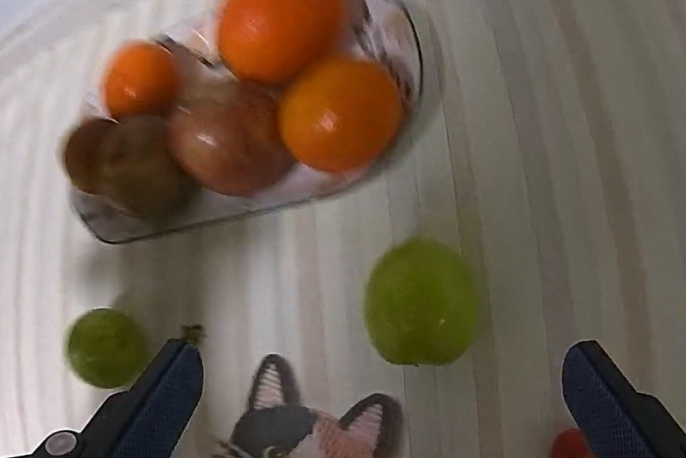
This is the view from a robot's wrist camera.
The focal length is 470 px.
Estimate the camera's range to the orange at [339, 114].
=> 21.9 centimeters.
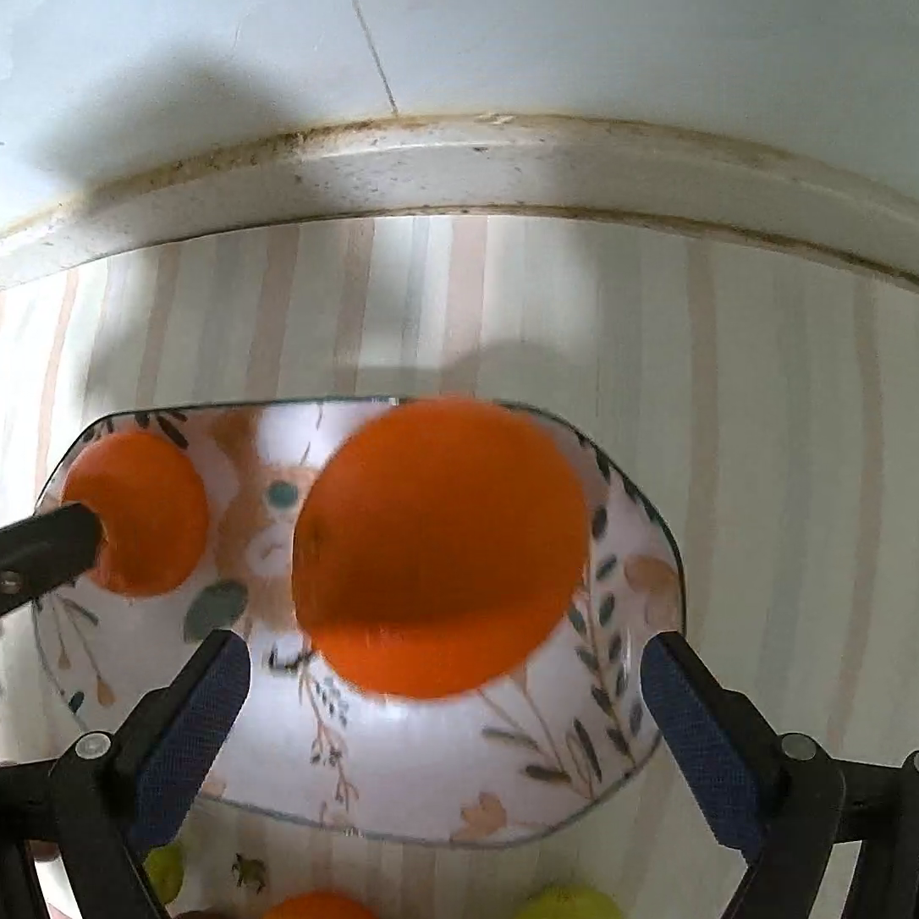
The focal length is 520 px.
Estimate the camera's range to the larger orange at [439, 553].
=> 11.1 centimeters.
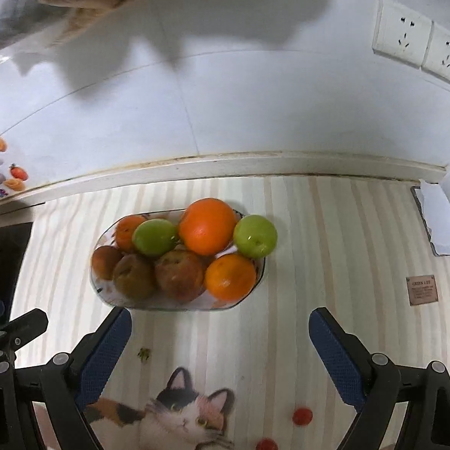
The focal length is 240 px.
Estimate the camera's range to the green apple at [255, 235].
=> 27.7 centimeters.
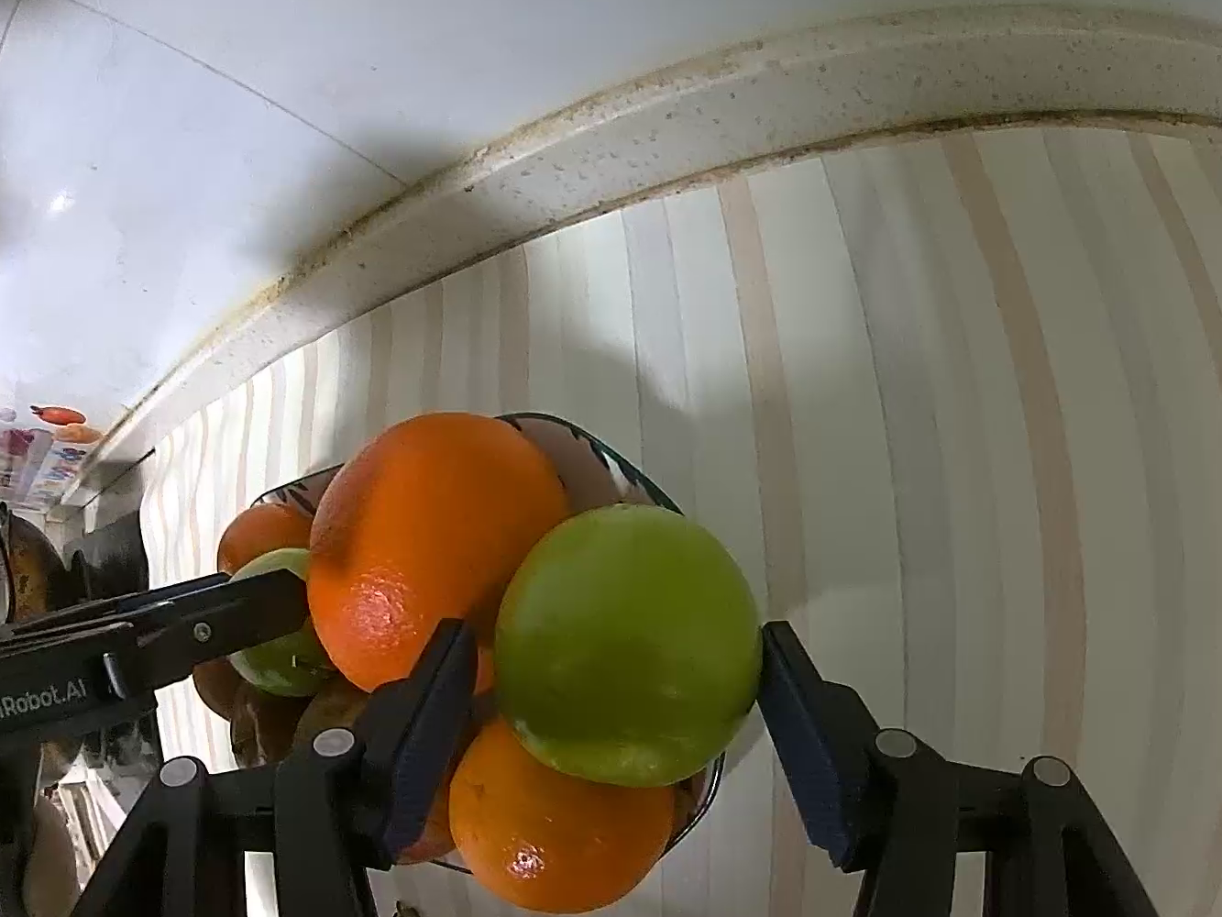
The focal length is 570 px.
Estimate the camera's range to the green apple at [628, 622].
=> 8.5 centimeters.
